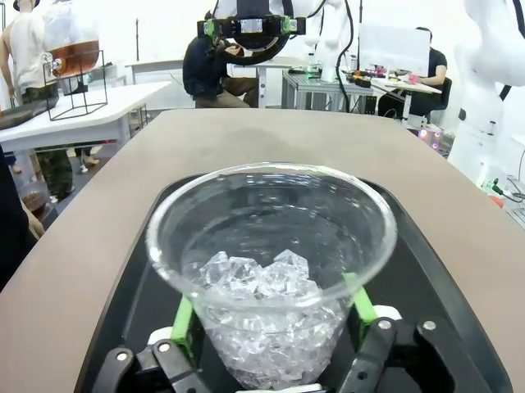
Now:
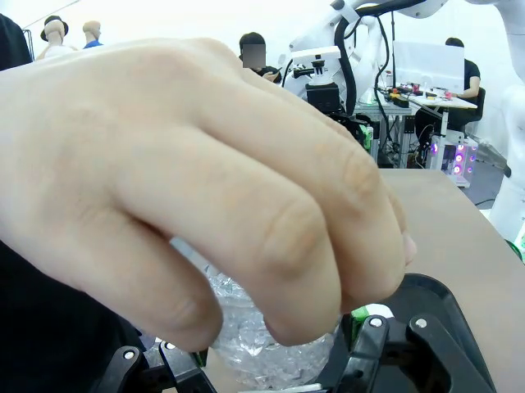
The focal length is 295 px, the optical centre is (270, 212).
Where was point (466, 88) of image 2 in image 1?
[431, 74]
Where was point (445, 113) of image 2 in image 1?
[408, 96]
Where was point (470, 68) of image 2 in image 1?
[437, 57]
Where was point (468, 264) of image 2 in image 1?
[416, 180]
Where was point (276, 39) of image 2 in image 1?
hidden
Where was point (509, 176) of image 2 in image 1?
[463, 119]
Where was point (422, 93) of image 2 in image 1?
[385, 76]
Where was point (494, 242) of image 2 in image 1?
[447, 170]
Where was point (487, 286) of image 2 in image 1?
[440, 201]
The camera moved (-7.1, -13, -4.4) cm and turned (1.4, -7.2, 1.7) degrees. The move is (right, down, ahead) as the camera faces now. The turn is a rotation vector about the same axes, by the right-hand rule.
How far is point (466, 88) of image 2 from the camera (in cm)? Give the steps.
In image 1: (431, 74)
Lens distortion: too large to triangulate
Depth ≈ 226.0 cm
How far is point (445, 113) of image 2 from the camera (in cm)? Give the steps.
In image 1: (408, 96)
Lens distortion: too large to triangulate
Depth ≈ 205.0 cm
